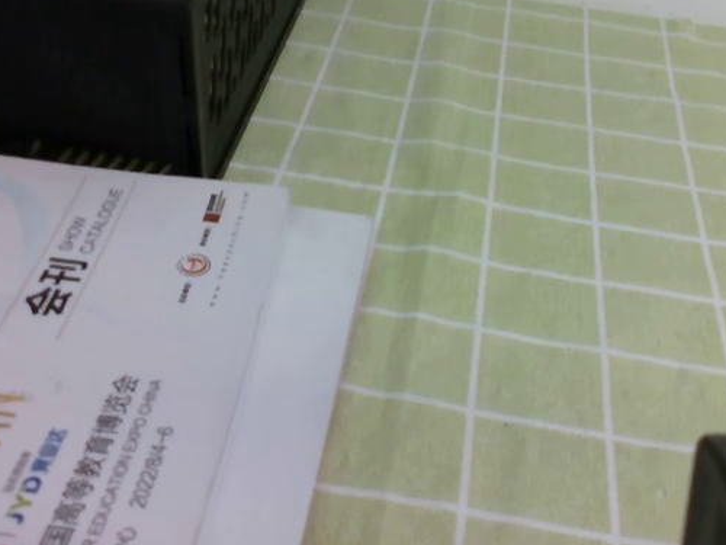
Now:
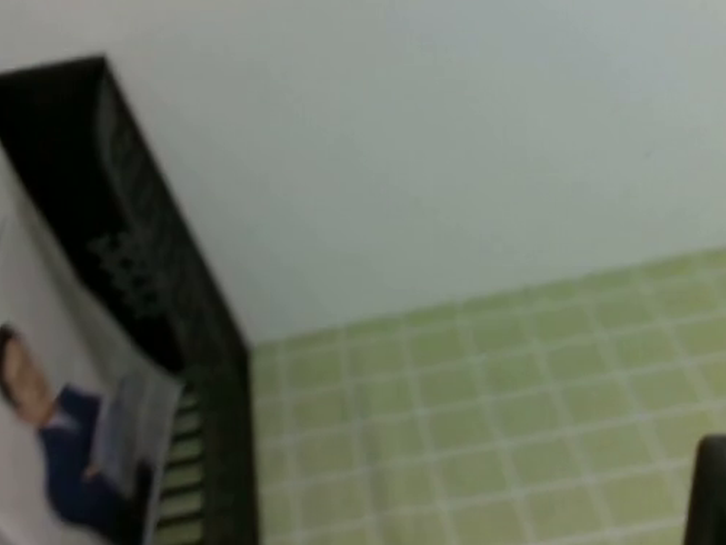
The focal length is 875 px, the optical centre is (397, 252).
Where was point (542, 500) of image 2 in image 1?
[627, 192]
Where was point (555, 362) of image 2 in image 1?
[683, 91]
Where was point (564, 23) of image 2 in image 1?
out of view
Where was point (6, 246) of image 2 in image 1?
out of view
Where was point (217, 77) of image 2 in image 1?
out of view
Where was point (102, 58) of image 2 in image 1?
out of view
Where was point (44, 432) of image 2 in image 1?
out of view
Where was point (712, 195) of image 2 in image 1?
out of view
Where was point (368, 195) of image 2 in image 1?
out of view
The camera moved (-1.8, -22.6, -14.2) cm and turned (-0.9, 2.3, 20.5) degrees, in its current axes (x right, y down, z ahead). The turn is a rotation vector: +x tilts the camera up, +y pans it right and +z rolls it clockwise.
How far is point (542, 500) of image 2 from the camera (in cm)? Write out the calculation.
Match in image 1: (627, 192)
Lens distortion: small
Corrected for the turn = (627, 192) rotated by (0.9, -2.3, -20.5) degrees = (553, 109)
Parallax in y = 109 - 500 = -391 px
Pixels from centre = 109 - 252 = -143 px
Depth = (focal length * move down - pixels from centre * move ahead) / parallax = (875 * (-22.6) - (-143) * (-14.2)) / (-391) = (-19775 - 2030.6) / (-391) = -21805.6 / (-391) = 55.8 cm
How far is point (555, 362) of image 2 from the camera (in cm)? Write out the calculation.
Match in image 1: (683, 91)
Lens distortion: small
Corrected for the turn = (683, 91) rotated by (0.9, -2.3, -20.5) degrees = (570, -4)
Parallax in y = -4 - 362 = -366 px
Pixels from centre = -4 - 252 = -256 px
Depth = (focal length * move down - pixels from centre * move ahead) / parallax = (875 * (-22.6) - (-256) * (-14.2)) / (-366) = (-19775 - 3635.2) / (-366) = -23410.2 / (-366) = 64.0 cm
